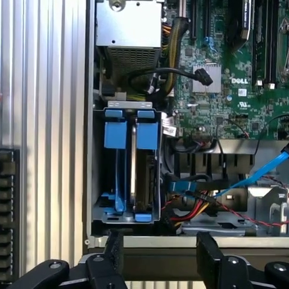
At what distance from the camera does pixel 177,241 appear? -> Pixel 177,241 sits about 22.9 cm away.
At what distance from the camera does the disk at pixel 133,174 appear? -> The disk at pixel 133,174 sits about 24.5 cm away.
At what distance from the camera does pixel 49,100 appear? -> Pixel 49,100 sits about 39.3 cm away.
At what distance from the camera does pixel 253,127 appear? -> Pixel 253,127 sits about 38.3 cm away.
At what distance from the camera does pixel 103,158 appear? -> Pixel 103,158 sits about 28.1 cm away.
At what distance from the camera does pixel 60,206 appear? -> Pixel 60,206 sits about 39.7 cm away.
